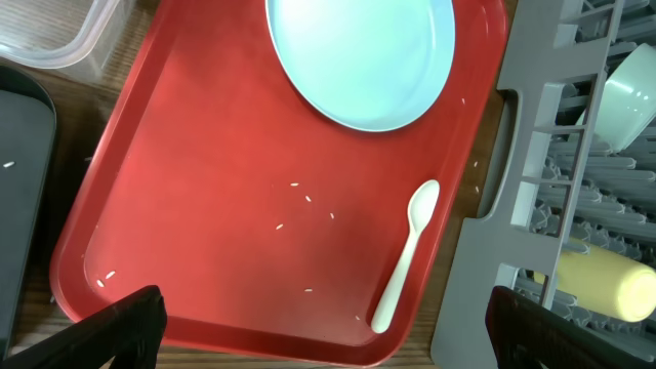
**Question:** Along the approach vector, what's the offset from the TCP to the red tray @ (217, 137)? Use m. Format: JSON
**Answer:** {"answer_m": 0.168}

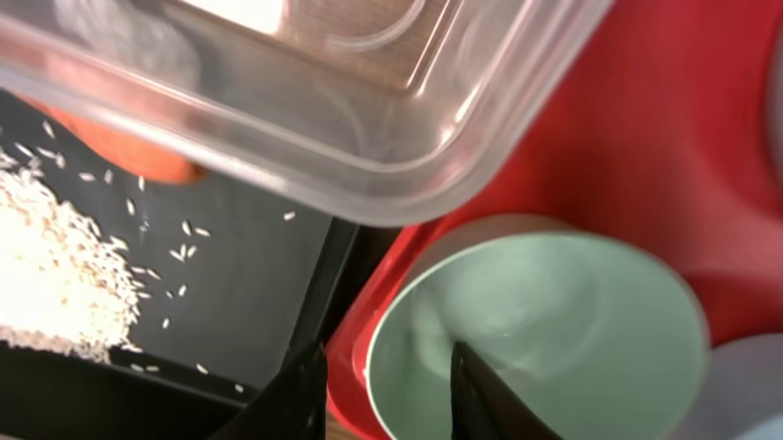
**Question:** Along the approach vector, what's the offset from the TCP to the red tray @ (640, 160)? Use m. Format: JSON
**Answer:** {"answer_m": 0.080}

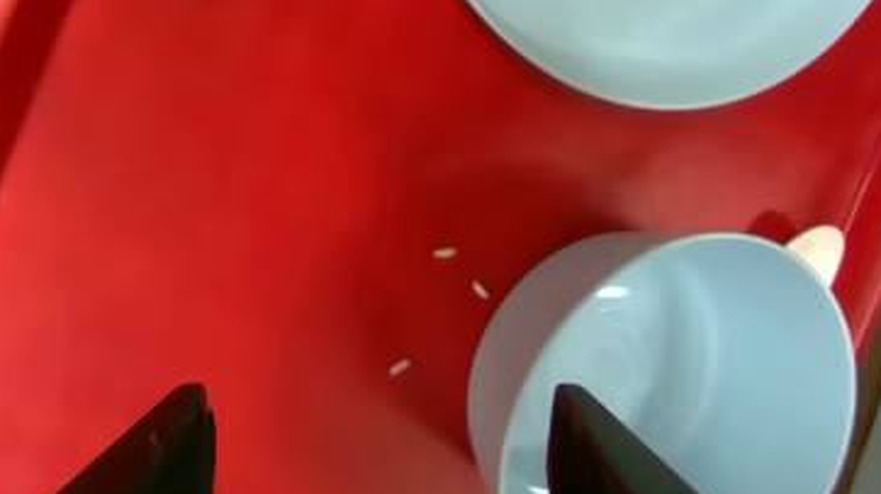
**Question:** Along the approach vector, what's the offset from the TCP to the red tray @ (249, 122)? Use m. Format: JSON
**Answer:** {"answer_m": 0.122}

